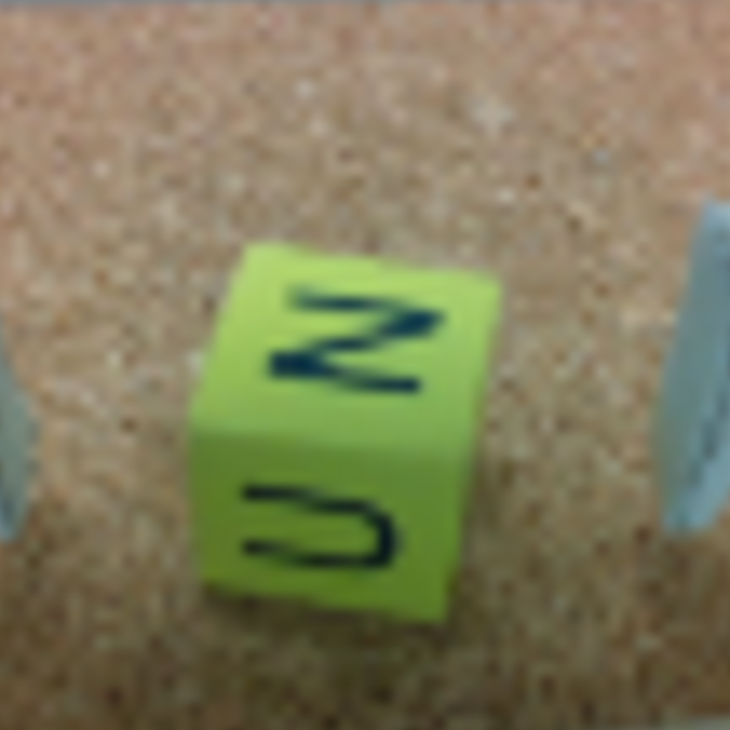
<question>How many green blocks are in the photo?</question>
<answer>Just one</answer>
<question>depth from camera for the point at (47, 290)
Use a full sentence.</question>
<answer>In camera coordinates, the point at (47, 290) has a depth of 23.6 cm.</answer>
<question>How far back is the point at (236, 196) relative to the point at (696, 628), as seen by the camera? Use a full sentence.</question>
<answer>From the viewpoint, the point at (236, 196) is farther than the point at (696, 628) by approximately 6.1 cm.</answer>
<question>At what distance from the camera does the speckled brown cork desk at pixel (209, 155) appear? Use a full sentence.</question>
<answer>The camera sees the speckled brown cork desk at pixel (209, 155) at a depth of 26.1 cm.</answer>
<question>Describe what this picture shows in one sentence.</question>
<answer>A blurry close-up shows a lettered green block on a speckled brown surface, with pale objects partly visible at the edges.</answer>
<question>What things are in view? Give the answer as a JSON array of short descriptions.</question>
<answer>["green block with dark letters", "pale blue-grey object at the right edge", "pale greyish object at the left edge", "speckled brown surface"]</answer>
